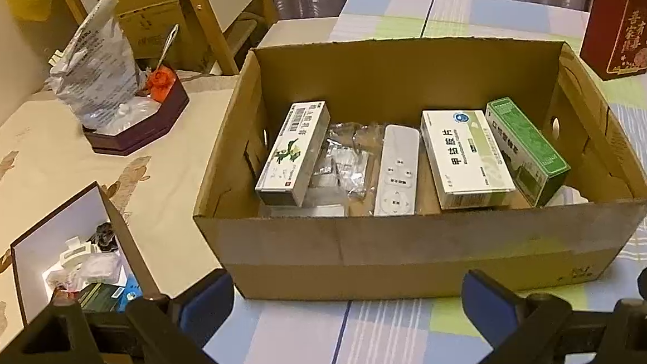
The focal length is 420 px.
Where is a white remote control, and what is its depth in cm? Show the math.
Position in the image: (395, 197)
Edges: (380, 169), (416, 173)
Size in the image = sqrt((416 - 380)**2 + (173 - 169)**2) = 36 px
Real size ~ 3.8 cm
Distance = focal length * real size / size in the image = 420 * 3.8 / 36 = 44.3 cm
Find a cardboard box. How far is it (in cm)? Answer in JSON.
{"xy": [370, 81], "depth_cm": 43.0}
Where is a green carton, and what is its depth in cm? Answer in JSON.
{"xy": [538, 167], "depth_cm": 37.1}
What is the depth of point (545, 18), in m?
0.649
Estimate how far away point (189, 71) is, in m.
1.113
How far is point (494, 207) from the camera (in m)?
0.403
